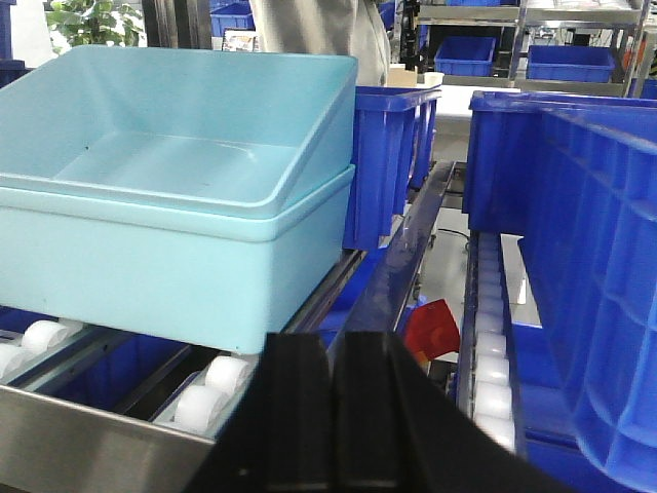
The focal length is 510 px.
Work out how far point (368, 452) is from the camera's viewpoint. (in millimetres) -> 78 mm.
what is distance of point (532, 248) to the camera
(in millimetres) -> 555 mm.
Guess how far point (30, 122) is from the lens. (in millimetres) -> 487 mm.
